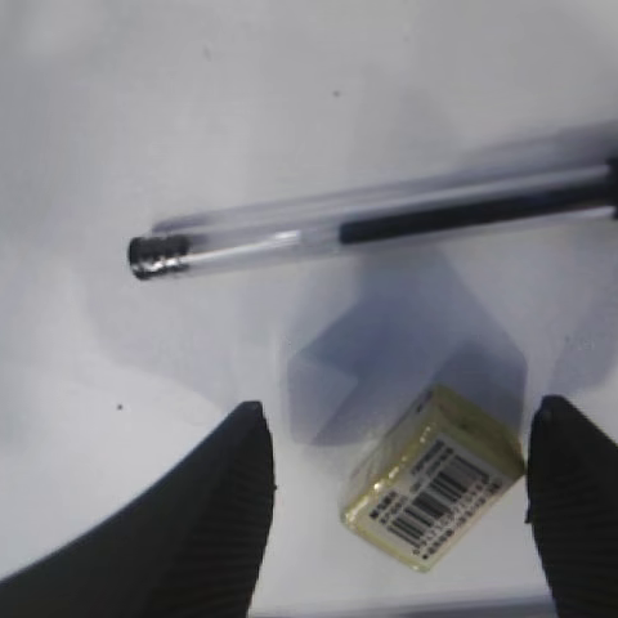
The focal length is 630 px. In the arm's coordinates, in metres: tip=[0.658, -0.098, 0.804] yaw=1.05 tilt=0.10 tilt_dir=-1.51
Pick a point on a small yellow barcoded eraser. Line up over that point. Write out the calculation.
Small yellow barcoded eraser: at (434, 495)
Spot straight below the gripper: (395, 416)
Gap right in the picture: about 0.008 m
Gap up in the picture: about -0.013 m
Picture right, in the arm's axes = (cos(yaw), sin(yaw)) = (cos(1.05), sin(1.05)) = (0.498, 0.867)
Picture up, in the arm's axes = (-sin(yaw), cos(yaw)) = (-0.867, 0.498)
Move = gap right * picture right + gap up * picture up = 0.008 * (0.498, 0.867) + (-0.013) * (-0.867, 0.498) = (0.015, 0.000) m
Target = tip + move = (0.658, -0.098) + (0.015, 0.000) = (0.673, -0.098) m
Distance to move = sqrt(0.015^2 + 0.000^2) = 0.015 m
Lined up before the move (within 0.02 m)? 0.015 < 0.02, so yes
